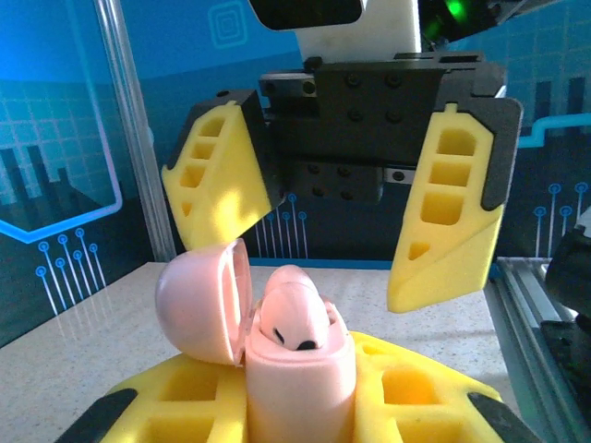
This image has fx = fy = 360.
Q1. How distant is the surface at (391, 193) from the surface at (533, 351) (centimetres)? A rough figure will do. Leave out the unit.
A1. 34

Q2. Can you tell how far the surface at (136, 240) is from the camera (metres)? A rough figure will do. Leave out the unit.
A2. 0.82

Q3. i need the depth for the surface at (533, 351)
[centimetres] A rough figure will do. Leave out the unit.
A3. 42

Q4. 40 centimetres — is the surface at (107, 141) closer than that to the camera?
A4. No.

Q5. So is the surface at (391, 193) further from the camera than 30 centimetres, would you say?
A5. Yes.

